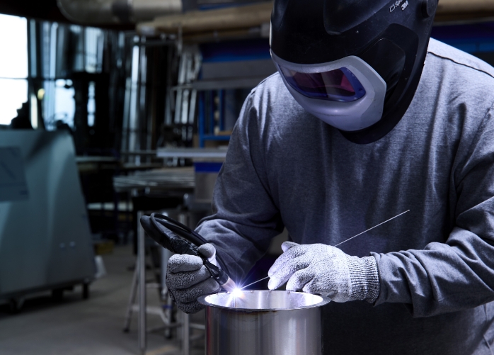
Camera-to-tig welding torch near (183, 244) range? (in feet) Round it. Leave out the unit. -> 4
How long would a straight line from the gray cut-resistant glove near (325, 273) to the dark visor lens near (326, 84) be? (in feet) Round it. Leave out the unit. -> 1
